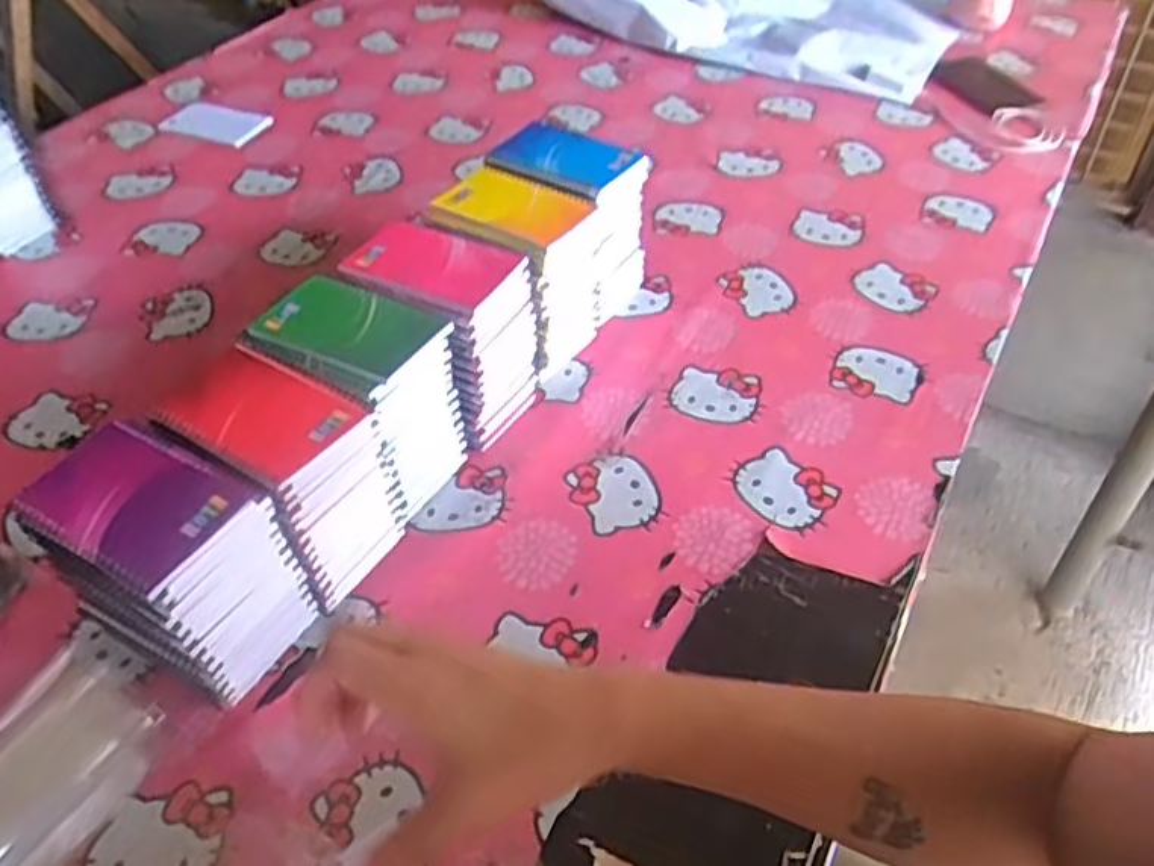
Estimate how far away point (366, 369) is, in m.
0.674
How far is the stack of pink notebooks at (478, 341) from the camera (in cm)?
77.8
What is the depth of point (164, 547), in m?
0.557
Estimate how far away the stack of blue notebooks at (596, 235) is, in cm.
88.9
